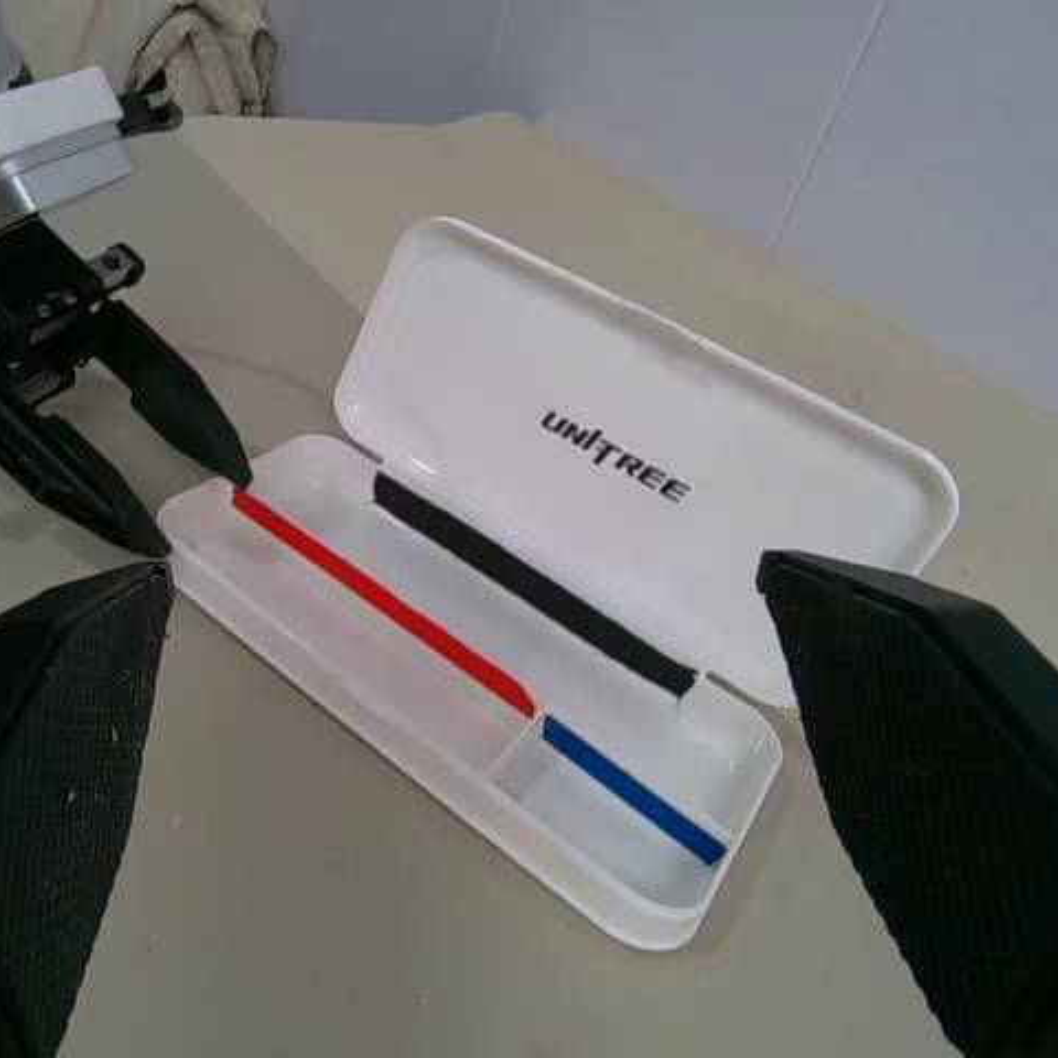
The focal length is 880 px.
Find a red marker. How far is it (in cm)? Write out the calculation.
Pixel: (415, 622)
Edges: (234, 493), (534, 707)
Span in the image = sqrt((534 - 234)^2 + (707 - 493)^2) = 369 px
True span: about 11.9 cm
Depth = focal length * true span / span in the image = 880 * 11.9 / 369 = 28.4 cm
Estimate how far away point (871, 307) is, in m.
0.540
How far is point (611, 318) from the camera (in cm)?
25.7
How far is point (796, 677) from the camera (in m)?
0.095
